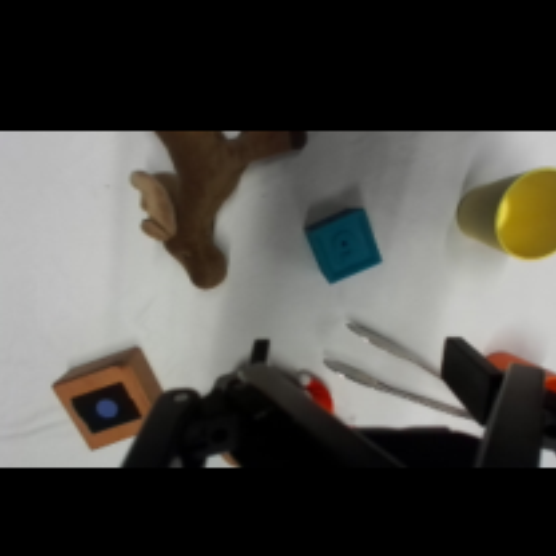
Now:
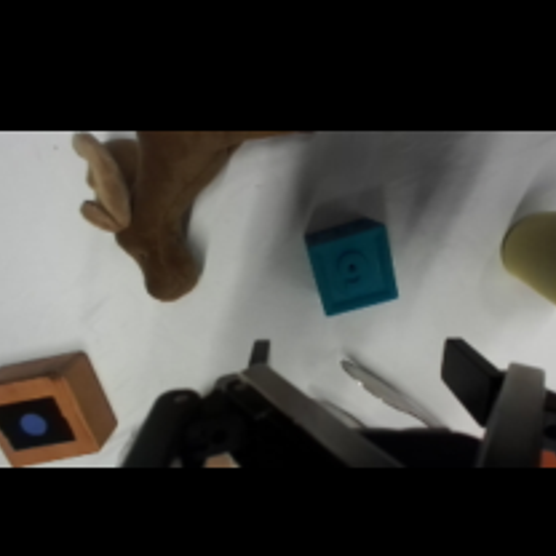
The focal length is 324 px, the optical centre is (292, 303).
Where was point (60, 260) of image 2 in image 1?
[114, 273]
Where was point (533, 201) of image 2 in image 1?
[474, 178]
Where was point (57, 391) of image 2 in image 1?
[125, 377]
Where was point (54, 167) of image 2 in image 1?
[106, 200]
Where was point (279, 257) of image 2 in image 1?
[286, 247]
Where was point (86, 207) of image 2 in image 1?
[144, 223]
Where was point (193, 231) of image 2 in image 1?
[218, 235]
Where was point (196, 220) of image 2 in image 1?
[219, 227]
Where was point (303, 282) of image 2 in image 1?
[307, 264]
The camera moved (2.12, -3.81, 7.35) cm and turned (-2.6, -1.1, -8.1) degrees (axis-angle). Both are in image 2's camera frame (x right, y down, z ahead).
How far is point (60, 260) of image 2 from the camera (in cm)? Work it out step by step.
Match in image 1: (114, 273)
Lens distortion: small
Corrected for the turn = (114, 273) rotated by (2.6, 1.1, 8.1) degrees = (128, 234)
Shift in x = 128 - 60 = 68 px
Pixels from centre = 128 - 292 = -164 px
Depth = (focal length * move right - pixels from centre * move ahead) / shift = (324 * 2.12 - (-164) * 7.35) / 68 = (686.88 - (-1205.4)) / 68 = 1892.28 / 68 = 27.8 cm
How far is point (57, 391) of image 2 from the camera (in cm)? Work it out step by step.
Match in image 1: (125, 377)
Lens distortion: small
Corrected for the turn = (125, 377) rotated by (2.6, 1.1, 8.1) degrees = (126, 338)
Shift in x = 126 - 57 = 69 px
Pixels from centre = 126 - 292 = -166 px
Depth = (focal length * move right - pixels from centre * move ahead) / shift = (324 * 2.12 - (-166) * 7.35) / 69 = (686.88 - (-1220.1)) / 69 = 1906.98 / 69 = 27.6 cm
